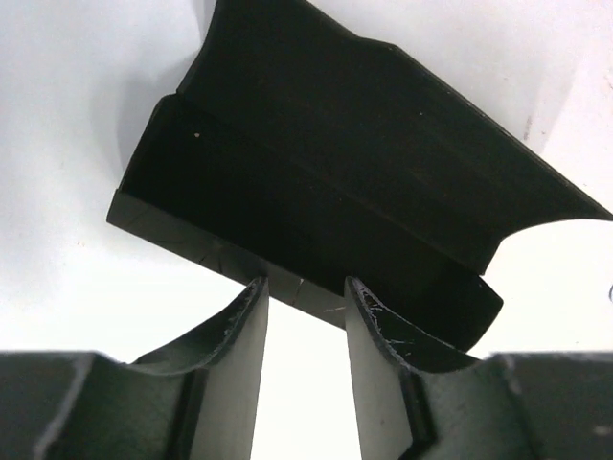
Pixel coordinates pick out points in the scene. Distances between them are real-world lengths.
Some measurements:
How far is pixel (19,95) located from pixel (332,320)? 158 mm
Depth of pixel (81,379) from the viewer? 34 mm
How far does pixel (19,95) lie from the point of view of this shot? 138 mm
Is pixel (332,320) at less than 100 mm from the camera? No
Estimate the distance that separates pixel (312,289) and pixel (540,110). 127 mm
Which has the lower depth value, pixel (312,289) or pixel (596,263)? Pixel (312,289)
